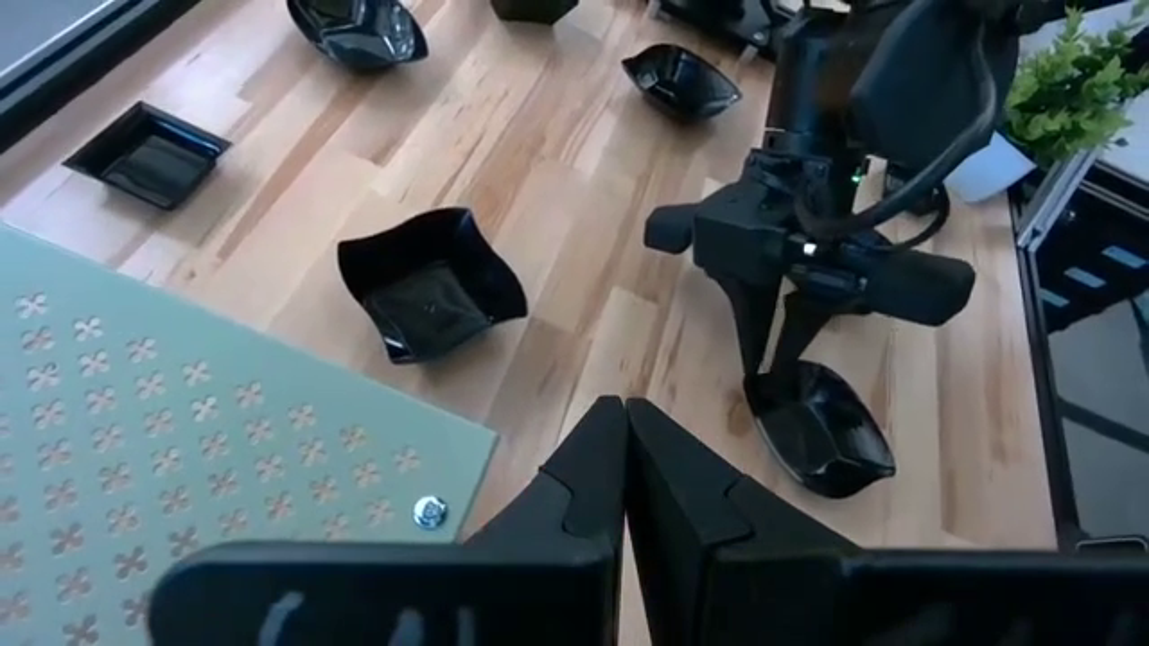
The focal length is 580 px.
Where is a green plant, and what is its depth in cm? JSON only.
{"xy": [1074, 87], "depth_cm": 46.5}
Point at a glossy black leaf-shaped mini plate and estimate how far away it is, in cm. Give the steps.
Location: (679, 81)
Edges: (638, 55), (720, 110)
Size in pixels = √((720 - 638)² + (110 - 55)²) = 99 px
Physical size ≈ 8.6 cm
Depth = focal length · physical size / size in pixels = 580 · 8.6 / 99 = 50.4 cm
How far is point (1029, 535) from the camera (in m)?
0.405
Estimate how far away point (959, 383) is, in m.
0.457
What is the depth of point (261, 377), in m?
0.168
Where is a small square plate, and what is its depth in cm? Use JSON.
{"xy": [153, 155], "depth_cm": 35.2}
